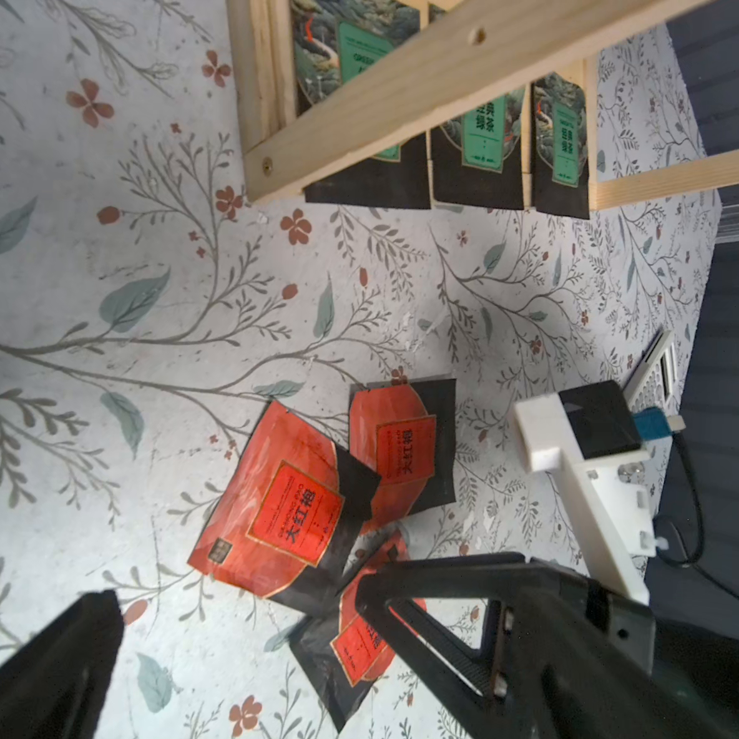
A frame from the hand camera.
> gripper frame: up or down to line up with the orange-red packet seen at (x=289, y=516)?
down
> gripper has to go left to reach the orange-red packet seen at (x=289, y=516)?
yes
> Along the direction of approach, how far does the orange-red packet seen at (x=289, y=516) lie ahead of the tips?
3.8 inches
